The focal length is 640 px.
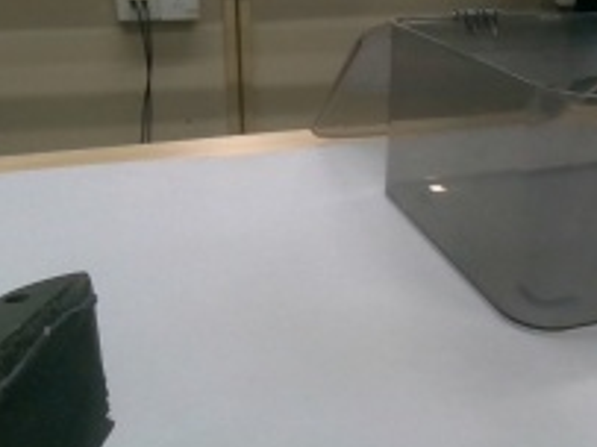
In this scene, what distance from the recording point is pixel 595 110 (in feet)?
0.694

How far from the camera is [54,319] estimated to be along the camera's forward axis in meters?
0.081

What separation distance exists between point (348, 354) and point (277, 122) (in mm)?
1430

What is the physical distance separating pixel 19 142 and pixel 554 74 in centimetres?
130.1

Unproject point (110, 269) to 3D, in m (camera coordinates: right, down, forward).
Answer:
(-0.087, 0.022, 0.303)

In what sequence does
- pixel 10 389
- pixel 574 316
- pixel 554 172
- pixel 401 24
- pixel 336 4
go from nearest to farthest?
pixel 10 389 → pixel 554 172 → pixel 574 316 → pixel 401 24 → pixel 336 4

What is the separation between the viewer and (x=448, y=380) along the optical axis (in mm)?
230

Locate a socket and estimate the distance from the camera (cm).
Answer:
(157, 1), 138.3 cm

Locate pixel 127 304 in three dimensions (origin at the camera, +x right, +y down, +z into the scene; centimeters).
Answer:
(-7.3, 3.5, 27.6)

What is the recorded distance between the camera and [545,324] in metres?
0.254

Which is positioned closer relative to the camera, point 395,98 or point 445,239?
point 445,239

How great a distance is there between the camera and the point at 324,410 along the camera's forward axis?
218 millimetres

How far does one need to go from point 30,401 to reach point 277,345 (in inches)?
7.10

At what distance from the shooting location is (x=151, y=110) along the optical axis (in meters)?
1.505

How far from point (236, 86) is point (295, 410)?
4.589 ft

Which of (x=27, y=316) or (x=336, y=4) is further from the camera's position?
(x=336, y=4)

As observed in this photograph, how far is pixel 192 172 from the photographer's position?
15.85 inches

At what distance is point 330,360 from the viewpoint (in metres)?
0.241
